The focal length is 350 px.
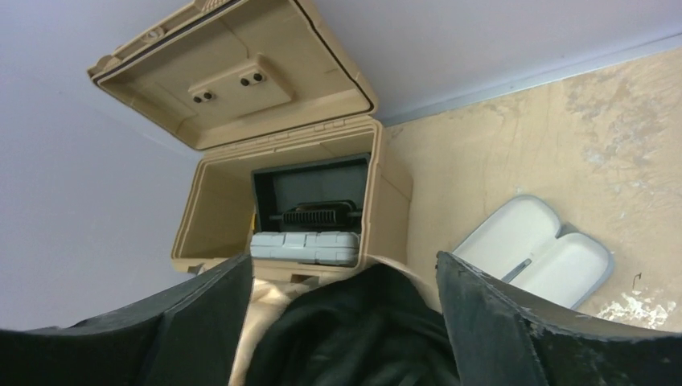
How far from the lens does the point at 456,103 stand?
0.654 m

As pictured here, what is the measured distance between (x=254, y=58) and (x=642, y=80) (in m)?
0.562

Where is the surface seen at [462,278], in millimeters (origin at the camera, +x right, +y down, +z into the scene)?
(38, 27, 115)

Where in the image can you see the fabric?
(362, 338)

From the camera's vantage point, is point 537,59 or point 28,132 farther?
point 28,132

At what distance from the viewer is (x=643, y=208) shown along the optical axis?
0.448 metres

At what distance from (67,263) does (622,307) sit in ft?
3.189

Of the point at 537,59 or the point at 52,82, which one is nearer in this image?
the point at 537,59

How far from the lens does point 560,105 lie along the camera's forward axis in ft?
1.806

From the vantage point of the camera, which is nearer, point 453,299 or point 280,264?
point 453,299

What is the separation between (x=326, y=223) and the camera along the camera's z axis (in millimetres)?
607

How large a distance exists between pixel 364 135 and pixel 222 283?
44.4 cm

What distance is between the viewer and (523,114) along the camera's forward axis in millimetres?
579

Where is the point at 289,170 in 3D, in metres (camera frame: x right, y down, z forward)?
(-0.107, -0.052, 0.653)

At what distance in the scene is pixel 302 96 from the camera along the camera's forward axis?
1.848ft

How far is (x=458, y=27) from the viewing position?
1.705ft

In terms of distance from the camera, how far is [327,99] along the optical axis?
1.814ft

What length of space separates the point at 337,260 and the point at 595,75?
489mm
